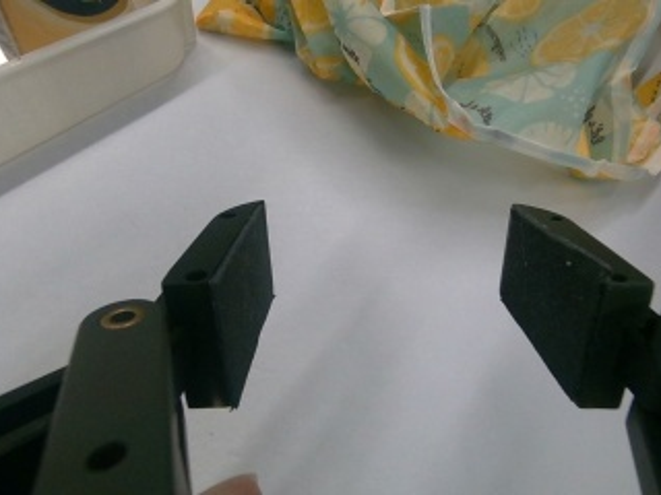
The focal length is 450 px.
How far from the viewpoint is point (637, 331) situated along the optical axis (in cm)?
7.4

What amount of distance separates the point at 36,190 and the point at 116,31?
0.073m

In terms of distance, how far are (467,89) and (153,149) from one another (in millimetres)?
143

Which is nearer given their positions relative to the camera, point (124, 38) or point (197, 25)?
point (124, 38)

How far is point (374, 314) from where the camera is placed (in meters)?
0.170

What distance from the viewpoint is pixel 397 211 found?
199 millimetres

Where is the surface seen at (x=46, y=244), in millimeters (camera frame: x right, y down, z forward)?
(-106, -1, 173)

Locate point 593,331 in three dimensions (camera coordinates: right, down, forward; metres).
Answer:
(0.047, 0.015, 0.077)

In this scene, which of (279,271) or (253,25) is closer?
(279,271)

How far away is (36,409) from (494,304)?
155 mm

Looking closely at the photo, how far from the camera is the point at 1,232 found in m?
0.175

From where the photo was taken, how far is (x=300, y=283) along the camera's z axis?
0.572ft

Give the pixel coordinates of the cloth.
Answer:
[496,71]

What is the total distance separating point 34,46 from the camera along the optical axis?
0.616ft

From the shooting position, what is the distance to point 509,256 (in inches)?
4.30

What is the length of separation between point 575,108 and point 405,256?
0.305 feet

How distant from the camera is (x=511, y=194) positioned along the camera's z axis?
0.692 feet

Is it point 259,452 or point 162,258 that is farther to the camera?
point 162,258
